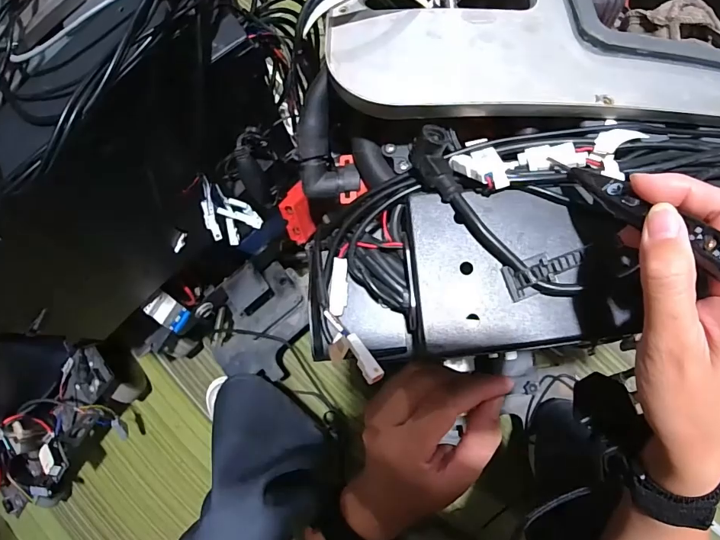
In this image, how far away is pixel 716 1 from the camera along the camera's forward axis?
30.7 cm

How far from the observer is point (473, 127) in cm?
26.5

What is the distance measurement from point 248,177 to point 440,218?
23.4 centimetres

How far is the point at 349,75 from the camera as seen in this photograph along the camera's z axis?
0.24 meters

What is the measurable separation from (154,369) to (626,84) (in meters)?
0.90

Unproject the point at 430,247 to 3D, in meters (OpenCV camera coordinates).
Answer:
(0.033, -0.011, 0.217)

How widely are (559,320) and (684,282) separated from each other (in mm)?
79

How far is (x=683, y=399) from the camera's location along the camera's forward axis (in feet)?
0.45

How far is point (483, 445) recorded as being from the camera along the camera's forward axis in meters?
0.24

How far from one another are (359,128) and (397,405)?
159 mm

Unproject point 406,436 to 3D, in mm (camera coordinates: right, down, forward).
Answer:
(21, 85, 229)

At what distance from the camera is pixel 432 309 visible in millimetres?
213

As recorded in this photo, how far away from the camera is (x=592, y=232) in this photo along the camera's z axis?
0.699 ft

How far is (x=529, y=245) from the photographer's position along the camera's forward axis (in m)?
0.21

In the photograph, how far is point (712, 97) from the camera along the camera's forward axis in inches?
9.00

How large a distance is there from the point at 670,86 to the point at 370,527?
13.35 inches

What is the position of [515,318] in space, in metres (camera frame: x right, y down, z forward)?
(0.072, 0.023, 0.209)

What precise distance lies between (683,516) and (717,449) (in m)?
0.05
